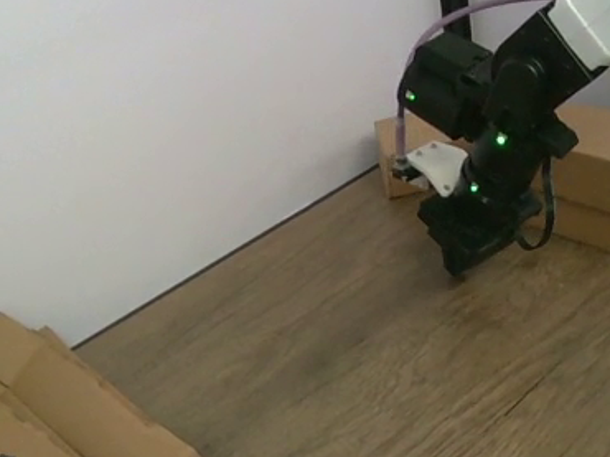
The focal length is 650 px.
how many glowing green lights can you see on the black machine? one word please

three

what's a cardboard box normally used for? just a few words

storing or shipping things

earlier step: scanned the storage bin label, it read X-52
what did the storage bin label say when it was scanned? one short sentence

the storage bin label read X-52.

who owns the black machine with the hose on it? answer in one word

unknown

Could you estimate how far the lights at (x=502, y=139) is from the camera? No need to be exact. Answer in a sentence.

Measured from the camera, the lights at (x=502, y=139) are 0.49 metres away.

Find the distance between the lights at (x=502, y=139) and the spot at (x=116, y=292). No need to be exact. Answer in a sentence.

The vector from the lights at (x=502, y=139) to the spot at (x=116, y=292) has a length of 0.47 metres.

